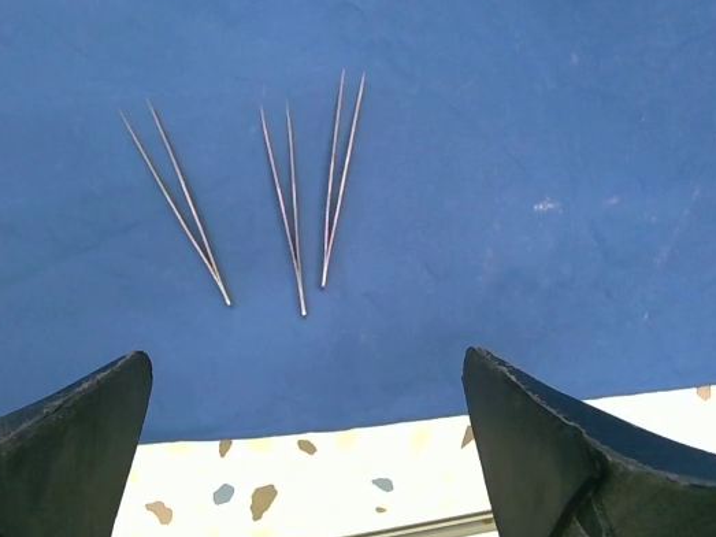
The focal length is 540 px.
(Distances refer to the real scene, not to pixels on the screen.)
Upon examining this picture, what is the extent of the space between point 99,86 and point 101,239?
0.292 ft

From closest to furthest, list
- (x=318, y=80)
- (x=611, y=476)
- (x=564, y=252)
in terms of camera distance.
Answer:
(x=611, y=476), (x=318, y=80), (x=564, y=252)

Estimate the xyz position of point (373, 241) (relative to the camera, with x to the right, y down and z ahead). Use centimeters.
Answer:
(0.9, -1.7, 33.3)

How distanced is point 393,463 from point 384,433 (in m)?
0.022

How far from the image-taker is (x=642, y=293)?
0.363 metres

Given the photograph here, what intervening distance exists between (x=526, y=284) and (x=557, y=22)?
168mm

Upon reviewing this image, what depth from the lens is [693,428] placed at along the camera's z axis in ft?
1.267

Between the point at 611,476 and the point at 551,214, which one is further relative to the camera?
the point at 551,214

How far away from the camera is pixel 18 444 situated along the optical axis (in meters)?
0.082

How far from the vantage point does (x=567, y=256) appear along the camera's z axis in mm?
349

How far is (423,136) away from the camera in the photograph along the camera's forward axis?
333mm

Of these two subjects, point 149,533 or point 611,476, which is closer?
point 611,476

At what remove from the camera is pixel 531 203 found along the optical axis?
34.4 centimetres

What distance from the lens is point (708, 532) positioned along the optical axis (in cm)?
5.5

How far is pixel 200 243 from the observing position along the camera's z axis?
1.048 feet

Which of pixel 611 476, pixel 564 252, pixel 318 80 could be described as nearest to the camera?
pixel 611 476

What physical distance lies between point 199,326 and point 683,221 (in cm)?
32.3

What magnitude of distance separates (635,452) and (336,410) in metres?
0.275

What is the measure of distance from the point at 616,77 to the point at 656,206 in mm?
88

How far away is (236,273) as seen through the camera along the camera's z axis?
32.4 centimetres

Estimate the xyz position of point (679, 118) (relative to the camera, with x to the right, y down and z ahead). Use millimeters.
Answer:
(212, -99, 356)

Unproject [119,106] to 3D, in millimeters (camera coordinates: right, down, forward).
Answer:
(-140, -95, 307)
